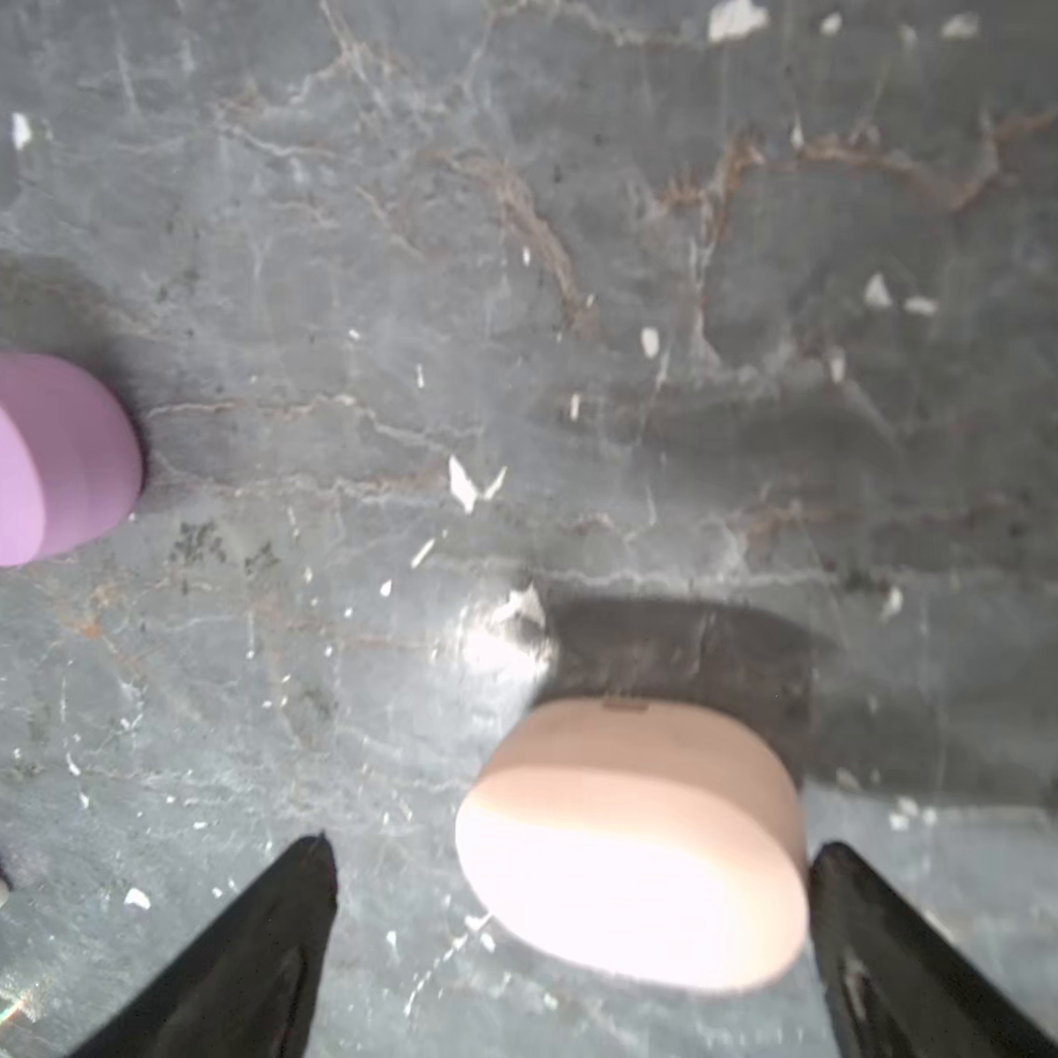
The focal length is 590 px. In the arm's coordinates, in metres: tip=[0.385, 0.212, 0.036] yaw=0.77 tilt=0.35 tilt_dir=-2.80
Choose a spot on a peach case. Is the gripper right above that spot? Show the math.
Peach case: pixel (635, 843)
Spot straight below the gripper: (583, 868)
Error right in the image ≈ 0.009 m
Error up in the image ≈ 0.011 m
Image right, in the arm's axes = (cos(yaw), sin(yaw)) = (cos(0.77), sin(0.77)) = (0.718, 0.696)
Image up, in the arm's axes = (-sin(yaw), cos(yaw)) = (-0.696, 0.718)
Move = error right · image right + error up · image up = 0.009 · (0.718, 0.696) + 0.011 · (-0.696, 0.718) = (-0.001, 0.014) m
New position = tip + move = (0.385, 0.212) + (-0.001, 0.014) = (0.384, 0.226) m
Distance to move = √((-0.001)² + 0.014²) = 0.014 m
Lined up (within 0.02 m)? 0.014 < 0.02, so yes
